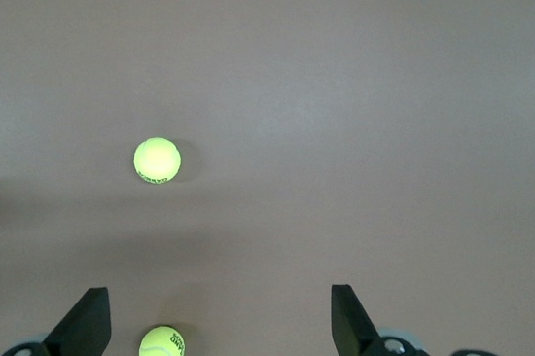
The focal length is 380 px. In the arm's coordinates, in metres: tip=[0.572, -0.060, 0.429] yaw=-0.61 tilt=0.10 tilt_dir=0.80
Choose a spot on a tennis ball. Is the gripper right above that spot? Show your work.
Tennis ball: pixel (161, 348)
Going straight down, the gripper lands at: (231, 188)
Error right in the picture ≈ -0.103 m
Error up in the picture ≈ -0.224 m
Picture right, in the arm's axes = (cos(yaw), sin(yaw)) = (cos(-0.61), sin(-0.61)) = (0.820, -0.573)
Picture up, in the arm's axes = (-sin(yaw), cos(yaw)) = (0.573, 0.820)
Move = error right × picture right + error up × picture up = -0.103 × (0.820, -0.573) + (-0.224) × (0.573, 0.820) = (-0.213, -0.125) m
Target = tip + move = (0.572, -0.060) + (-0.213, -0.125) = (0.359, -0.185) m
Distance to move = √((-0.213)² + (-0.125)²) = 0.247 m
Lined up (within 0.02 m)? 0.247 ≥ 0.02, so no
